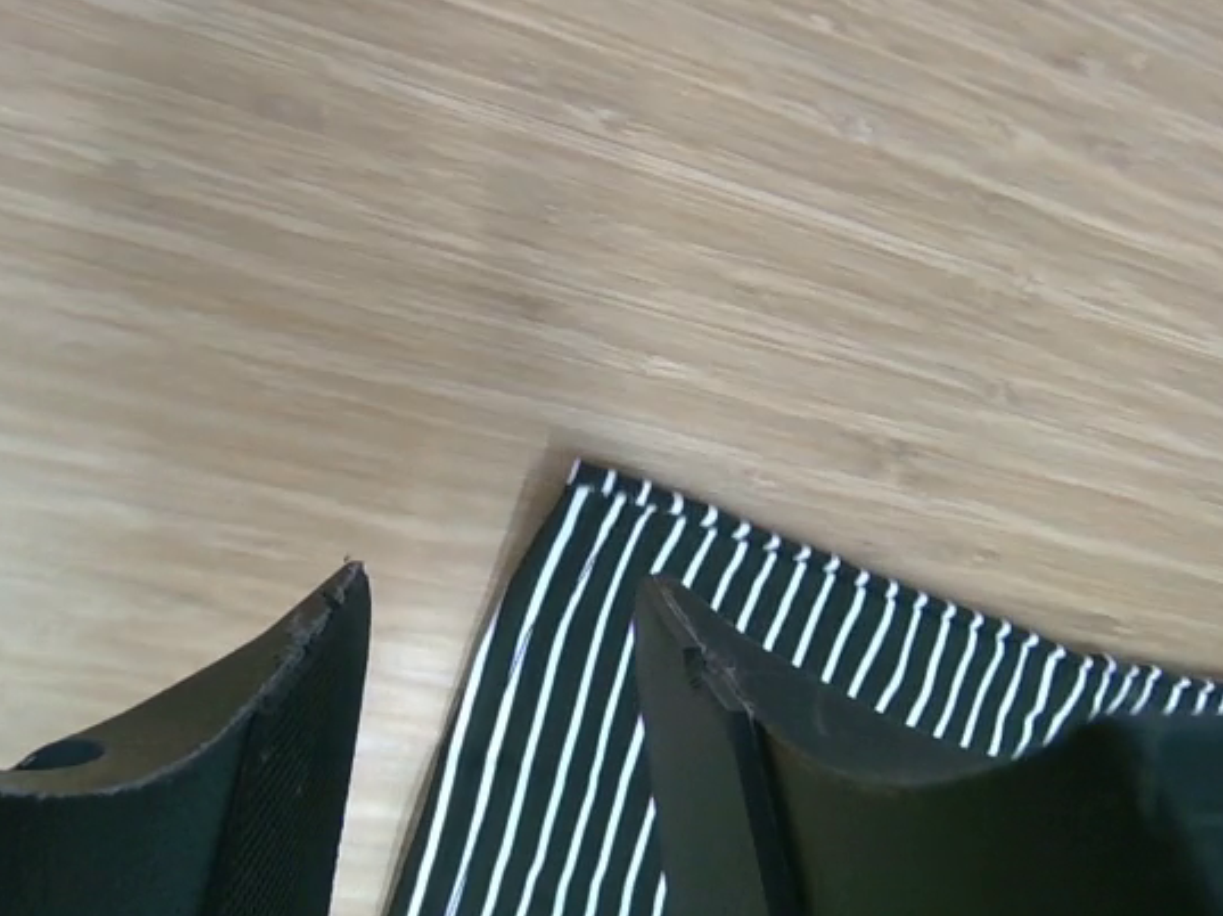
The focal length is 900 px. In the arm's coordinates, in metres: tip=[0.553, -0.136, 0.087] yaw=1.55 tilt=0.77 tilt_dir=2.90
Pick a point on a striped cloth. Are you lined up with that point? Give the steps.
Striped cloth: at (529, 896)
Going straight down, the gripper lands at: (452, 514)
Offset right in the image ≈ 0.020 m
Offset up in the image ≈ -0.104 m
Image right, in the arm's axes = (cos(yaw), sin(yaw)) = (cos(1.55), sin(1.55)) = (0.021, 1.000)
Image up, in the arm's axes = (-sin(yaw), cos(yaw)) = (-1.000, 0.021)
Move = offset right * image right + offset up * image up = 0.020 * (0.021, 1.000) + (-0.104) * (-1.000, 0.021) = (0.104, 0.018) m
New position = tip + move = (0.553, -0.136) + (0.104, 0.018) = (0.657, -0.118) m
Distance to move = sqrt(0.104^2 + 0.018^2) = 0.106 m
Lined up (within 0.02 m)? 0.106 >= 0.02, so no
